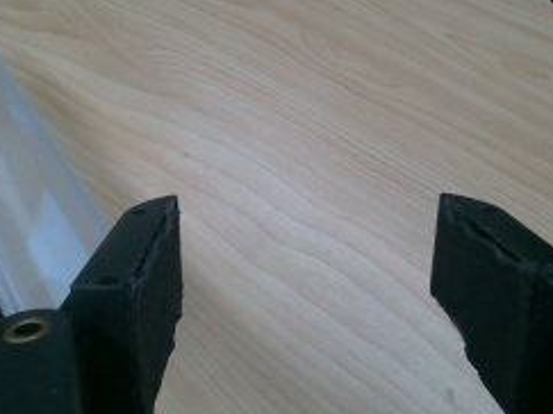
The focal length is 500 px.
### Does point <210, 249> appear closer to the camera than point <442, 148> in this picture?
Yes.

### Kindly provide the distance between point <340, 148> and point <260, 37>. Round it.
10 cm.

### How far does point <403, 78> lie from the point of view of this shot? Round it.
29 cm.

### Where along the depth axis is point <340, 148>, counting from the camera? Round it.
26 cm.

### What's the camera depth reading for point <67, 112>? Round it.
28 cm.

### Could you estimate how far point <451, 101> is from the camera? Round it.
28 cm.

### Tell me the distance from the viewpoint to point <260, 37>. Round it.
32 cm.

